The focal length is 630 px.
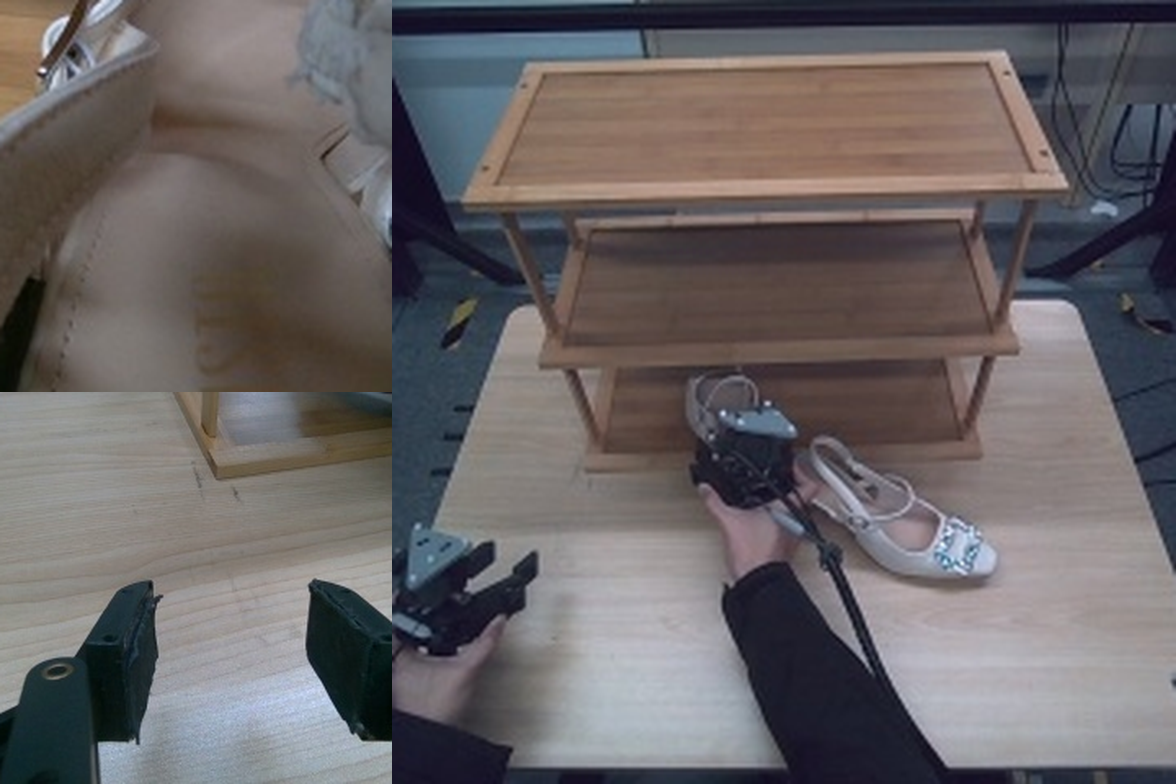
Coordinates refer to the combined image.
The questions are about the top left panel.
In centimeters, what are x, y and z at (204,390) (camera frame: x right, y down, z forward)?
(0.1, 2.0, 6.5)

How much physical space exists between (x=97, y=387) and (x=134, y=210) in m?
0.030

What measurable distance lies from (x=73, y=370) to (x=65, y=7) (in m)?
0.203

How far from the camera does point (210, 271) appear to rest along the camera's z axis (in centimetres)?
7.9

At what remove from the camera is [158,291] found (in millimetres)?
75

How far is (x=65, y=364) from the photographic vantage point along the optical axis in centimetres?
6.7

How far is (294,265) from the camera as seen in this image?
8.1 cm

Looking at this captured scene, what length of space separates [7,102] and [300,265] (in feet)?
0.506

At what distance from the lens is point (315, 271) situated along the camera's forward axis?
0.080 meters

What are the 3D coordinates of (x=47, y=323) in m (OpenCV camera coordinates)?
(-0.017, 0.015, 0.071)

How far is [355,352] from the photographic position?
0.070 metres

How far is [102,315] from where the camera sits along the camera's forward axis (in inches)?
2.83

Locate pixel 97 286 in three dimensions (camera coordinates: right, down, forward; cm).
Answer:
(-1.2, 1.1, 7.6)

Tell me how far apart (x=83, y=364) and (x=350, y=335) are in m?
0.030

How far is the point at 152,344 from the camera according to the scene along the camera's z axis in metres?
0.069

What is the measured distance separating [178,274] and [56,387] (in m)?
0.021

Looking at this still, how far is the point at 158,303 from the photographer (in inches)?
2.91
